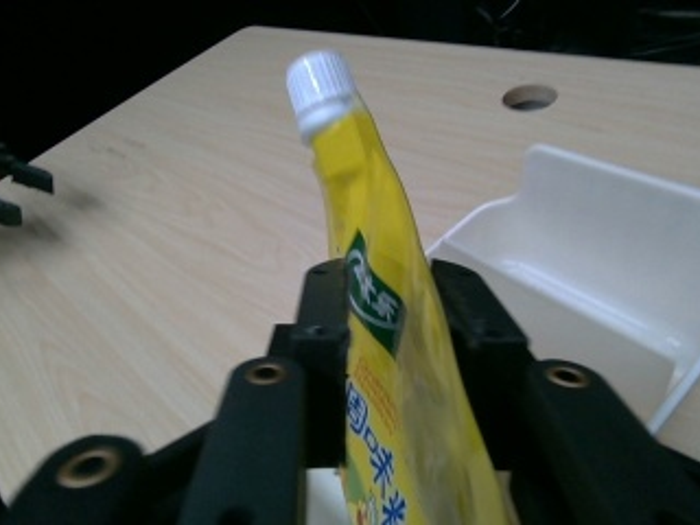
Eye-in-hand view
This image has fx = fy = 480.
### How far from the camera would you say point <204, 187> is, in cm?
about 48.4cm

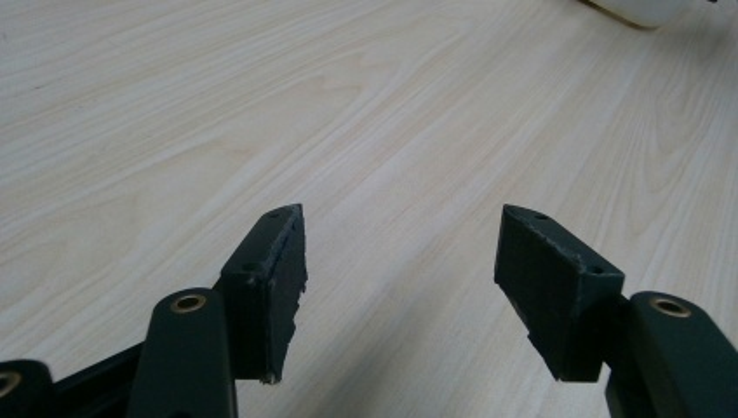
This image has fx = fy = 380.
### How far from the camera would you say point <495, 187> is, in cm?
about 19.3cm

